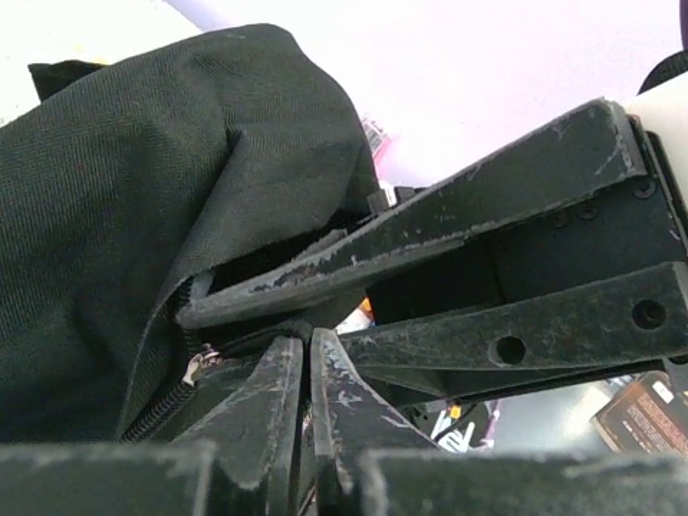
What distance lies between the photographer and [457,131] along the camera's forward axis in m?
0.898

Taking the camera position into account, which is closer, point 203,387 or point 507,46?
point 203,387

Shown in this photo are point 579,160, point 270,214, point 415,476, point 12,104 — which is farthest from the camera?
point 12,104

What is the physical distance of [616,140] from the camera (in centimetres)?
14.8

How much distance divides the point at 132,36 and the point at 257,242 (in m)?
0.782

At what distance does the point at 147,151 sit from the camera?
18.7 centimetres

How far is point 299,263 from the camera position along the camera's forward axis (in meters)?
0.162

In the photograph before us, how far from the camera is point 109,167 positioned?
0.186 metres

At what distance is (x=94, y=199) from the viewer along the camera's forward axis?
0.605ft

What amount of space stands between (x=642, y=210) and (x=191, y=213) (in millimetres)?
126

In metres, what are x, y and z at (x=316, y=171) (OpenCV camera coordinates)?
(-0.009, -0.028, 0.203)

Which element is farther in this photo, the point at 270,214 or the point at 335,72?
the point at 335,72

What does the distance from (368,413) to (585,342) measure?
0.082 meters

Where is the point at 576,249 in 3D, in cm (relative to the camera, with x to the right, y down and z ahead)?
(6.0, -0.2, 16.3)

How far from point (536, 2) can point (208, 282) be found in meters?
0.725

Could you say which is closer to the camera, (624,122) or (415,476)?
(415,476)

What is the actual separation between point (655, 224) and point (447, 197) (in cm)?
5.1

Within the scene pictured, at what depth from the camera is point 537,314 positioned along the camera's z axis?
0.156 m

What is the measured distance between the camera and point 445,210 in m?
0.162

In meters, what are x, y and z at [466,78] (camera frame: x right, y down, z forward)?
(0.166, -0.245, 0.853)

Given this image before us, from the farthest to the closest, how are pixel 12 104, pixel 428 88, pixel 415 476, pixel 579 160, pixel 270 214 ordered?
1. pixel 428 88
2. pixel 12 104
3. pixel 270 214
4. pixel 579 160
5. pixel 415 476

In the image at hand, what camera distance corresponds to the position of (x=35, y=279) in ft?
0.585

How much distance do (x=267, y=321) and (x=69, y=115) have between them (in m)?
0.090
